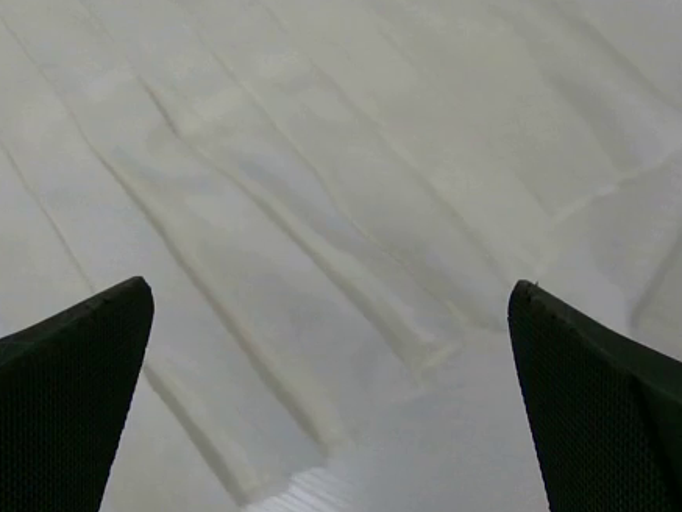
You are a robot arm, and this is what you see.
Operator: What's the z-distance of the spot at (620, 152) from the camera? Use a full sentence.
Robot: The camera sees the spot at (620, 152) at a depth of 425 mm.
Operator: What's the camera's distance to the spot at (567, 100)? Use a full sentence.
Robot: The camera is separated from the spot at (567, 100) by 407 mm.
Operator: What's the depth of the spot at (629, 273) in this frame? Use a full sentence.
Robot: The distance from the camera to the spot at (629, 273) is 445 mm.
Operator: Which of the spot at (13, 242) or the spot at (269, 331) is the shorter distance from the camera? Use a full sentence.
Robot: Of the spot at (13, 242) and the spot at (269, 331), the camera is closer to the spot at (13, 242).
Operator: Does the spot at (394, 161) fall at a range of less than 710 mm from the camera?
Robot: Yes
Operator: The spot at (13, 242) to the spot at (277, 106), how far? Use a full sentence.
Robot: The Euclidean distance from the spot at (13, 242) to the spot at (277, 106) measures 163 mm.
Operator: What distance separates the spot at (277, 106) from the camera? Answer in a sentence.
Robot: The distance between the camera and the spot at (277, 106) comes out to 357 mm.
